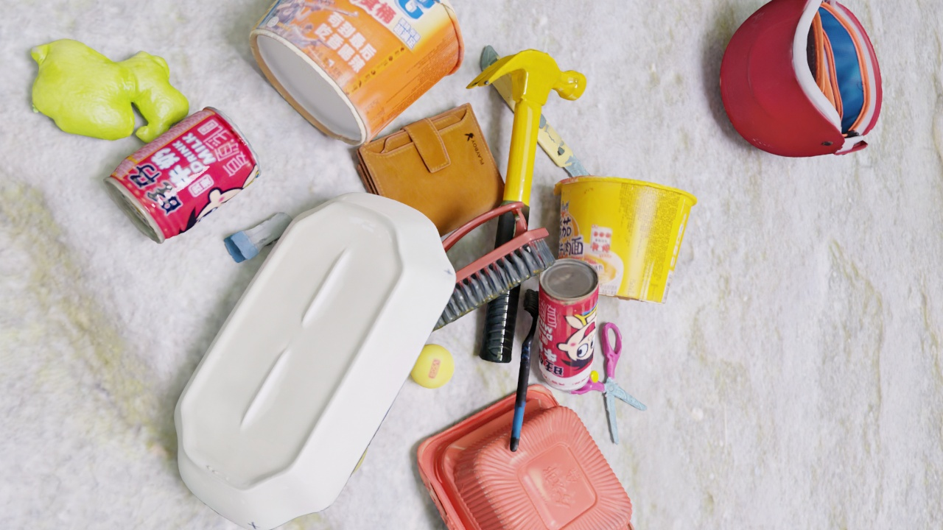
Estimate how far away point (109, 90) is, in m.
0.488
